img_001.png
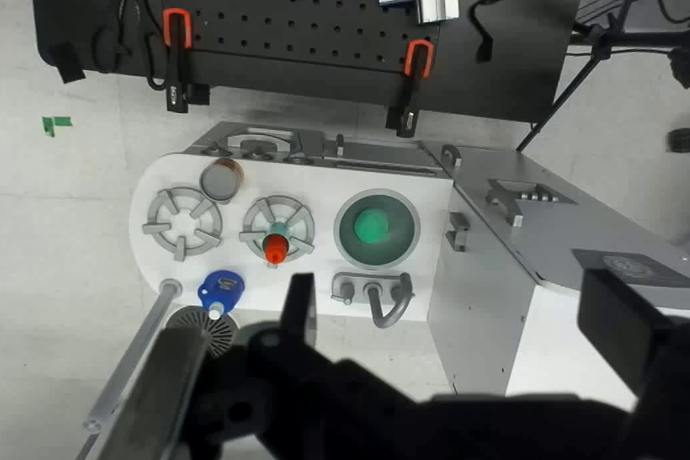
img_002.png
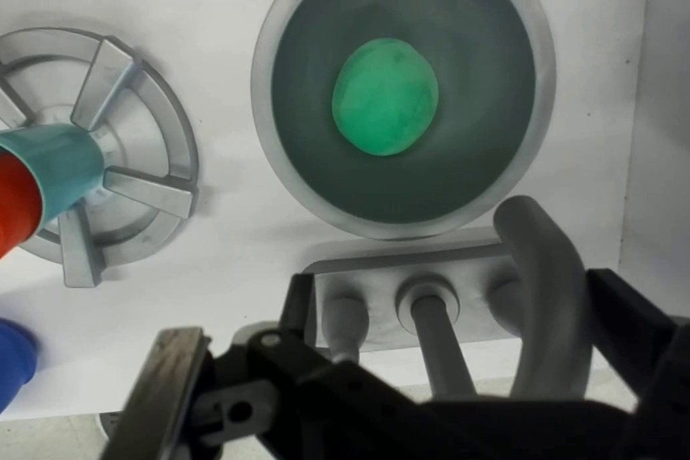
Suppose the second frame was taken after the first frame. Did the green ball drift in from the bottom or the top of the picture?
The bottom.
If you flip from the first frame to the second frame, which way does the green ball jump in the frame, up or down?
Up.
